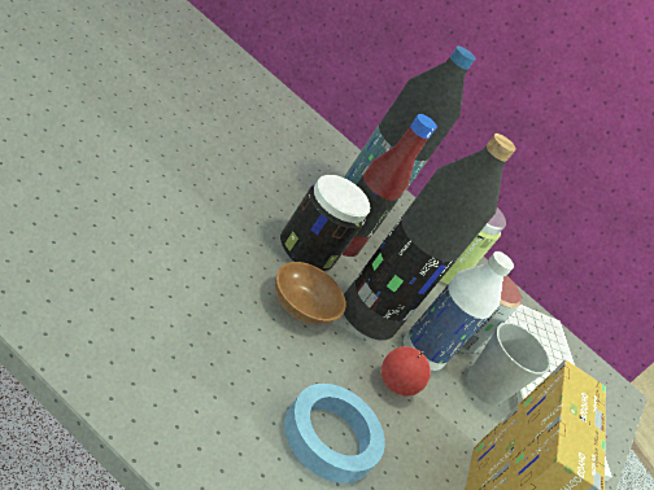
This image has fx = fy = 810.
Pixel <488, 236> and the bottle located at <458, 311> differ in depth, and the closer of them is the bottle located at <458, 311>.
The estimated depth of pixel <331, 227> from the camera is 106 centimeters.
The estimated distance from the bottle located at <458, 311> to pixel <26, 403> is 119 centimeters.
